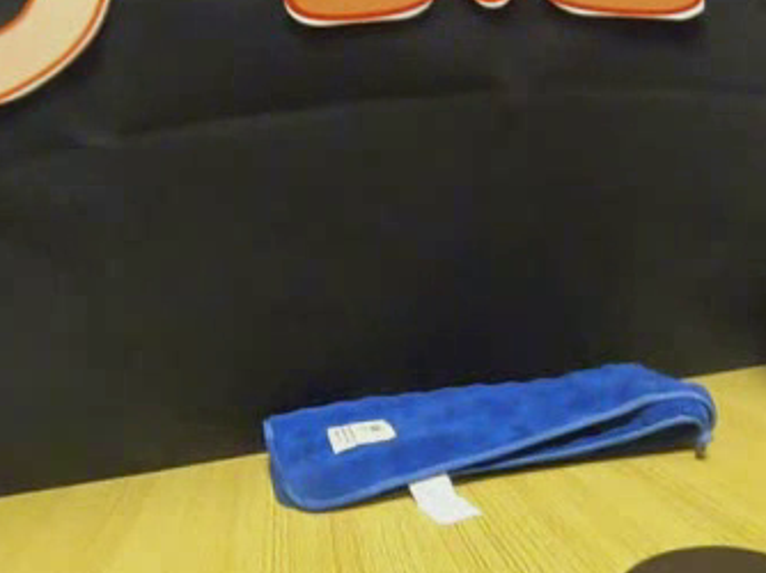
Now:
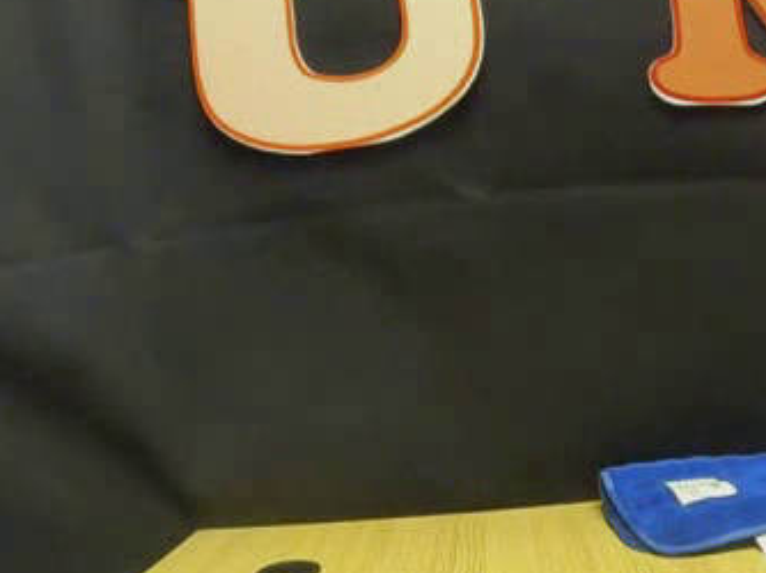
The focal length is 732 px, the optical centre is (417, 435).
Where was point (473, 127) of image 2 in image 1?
[104, 73]
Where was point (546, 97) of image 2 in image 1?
[180, 34]
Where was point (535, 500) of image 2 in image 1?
[205, 457]
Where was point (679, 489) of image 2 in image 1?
[337, 435]
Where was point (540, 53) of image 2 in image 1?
out of view
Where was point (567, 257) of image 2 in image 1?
[196, 201]
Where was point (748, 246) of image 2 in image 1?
[398, 172]
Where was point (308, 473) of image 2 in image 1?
out of view
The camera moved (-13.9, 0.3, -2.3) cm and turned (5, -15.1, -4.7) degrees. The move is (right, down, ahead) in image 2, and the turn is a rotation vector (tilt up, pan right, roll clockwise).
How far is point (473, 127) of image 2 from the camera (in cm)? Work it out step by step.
In image 1: (104, 73)
Lens distortion: too large to triangulate
Depth by eye ≈ 57.1 cm
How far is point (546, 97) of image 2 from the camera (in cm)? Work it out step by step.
In image 1: (180, 34)
Lens distortion: too large to triangulate
Depth by eye ≈ 55.4 cm
